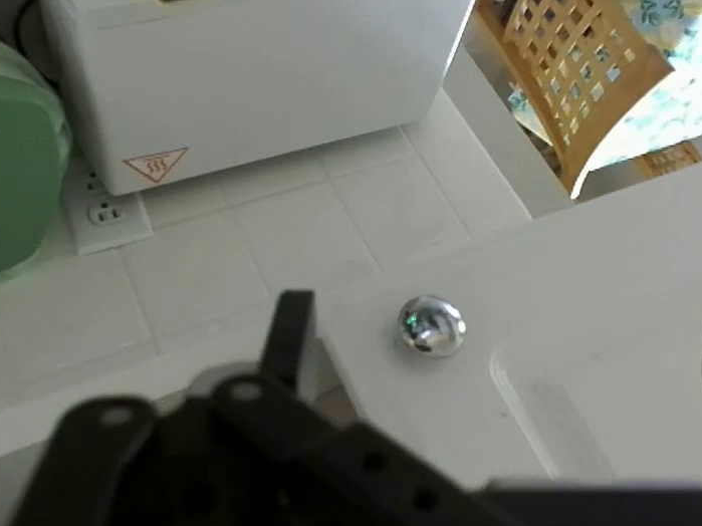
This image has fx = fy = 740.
**Question:** Find a white cabinet door and give the pixel. If it isn't there, say missing.
**Answer:** (651, 342)

**Question:** Where in the image can you see the white toaster oven? If it isn't there, say missing.
**Answer:** (259, 70)

